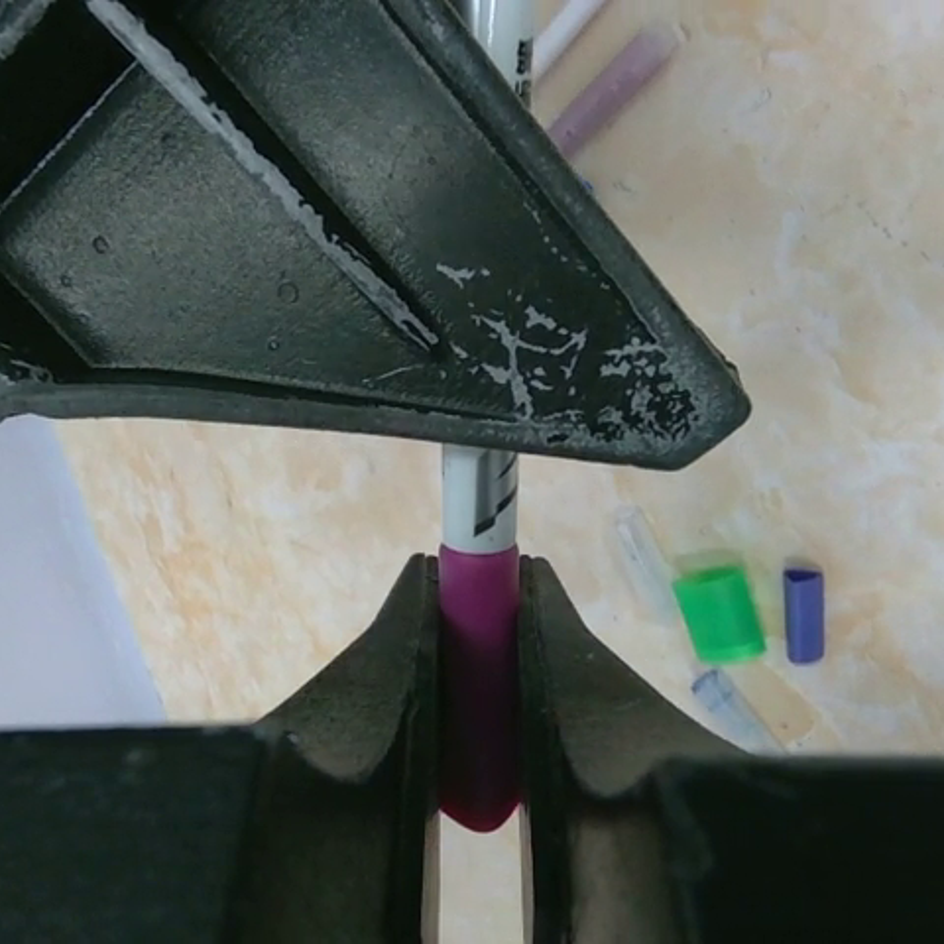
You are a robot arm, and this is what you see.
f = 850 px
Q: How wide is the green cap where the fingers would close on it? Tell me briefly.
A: Something like 0.025 m.
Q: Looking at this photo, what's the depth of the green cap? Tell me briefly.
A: Roughly 0.290 m from the viewpoint.
